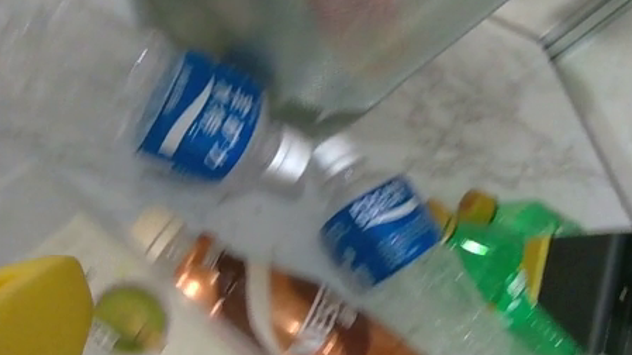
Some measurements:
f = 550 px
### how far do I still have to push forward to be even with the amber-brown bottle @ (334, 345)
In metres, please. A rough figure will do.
0.09 m.

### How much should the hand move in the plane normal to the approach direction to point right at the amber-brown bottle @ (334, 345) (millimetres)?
Go 14 mm left and 136 mm down.

